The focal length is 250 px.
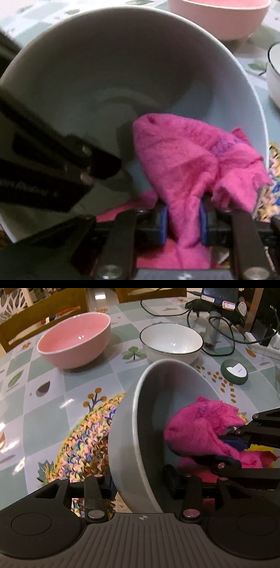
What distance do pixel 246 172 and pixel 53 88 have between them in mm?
117

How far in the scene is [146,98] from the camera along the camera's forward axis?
0.156m

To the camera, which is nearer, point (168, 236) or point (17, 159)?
point (17, 159)

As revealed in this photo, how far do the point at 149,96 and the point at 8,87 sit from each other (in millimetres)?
85

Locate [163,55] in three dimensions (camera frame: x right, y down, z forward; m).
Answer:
(0.012, -0.048, 0.135)

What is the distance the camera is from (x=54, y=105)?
148 mm

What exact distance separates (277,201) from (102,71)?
0.540ft

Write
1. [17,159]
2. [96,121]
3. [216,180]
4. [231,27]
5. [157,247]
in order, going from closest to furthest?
[17,159], [157,247], [216,180], [96,121], [231,27]

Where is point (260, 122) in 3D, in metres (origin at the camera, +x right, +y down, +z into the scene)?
(0.063, -0.009, 0.120)

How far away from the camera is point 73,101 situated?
0.156 metres

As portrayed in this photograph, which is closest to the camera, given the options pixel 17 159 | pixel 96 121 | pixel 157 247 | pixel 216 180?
pixel 17 159

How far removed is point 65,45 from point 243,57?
10.94 inches

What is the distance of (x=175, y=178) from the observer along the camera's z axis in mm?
120

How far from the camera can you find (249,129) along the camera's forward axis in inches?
5.03

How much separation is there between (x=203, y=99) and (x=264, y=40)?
297 millimetres

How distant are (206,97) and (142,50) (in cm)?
4.7

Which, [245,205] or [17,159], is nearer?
[17,159]

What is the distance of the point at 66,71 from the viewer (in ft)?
0.454

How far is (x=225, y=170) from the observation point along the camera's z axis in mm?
123

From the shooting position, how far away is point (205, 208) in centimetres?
10.6

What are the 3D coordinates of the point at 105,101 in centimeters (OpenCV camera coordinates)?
(-2.3, -2.5, 16.3)

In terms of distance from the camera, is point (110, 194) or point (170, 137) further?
point (110, 194)

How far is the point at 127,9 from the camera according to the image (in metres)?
0.109
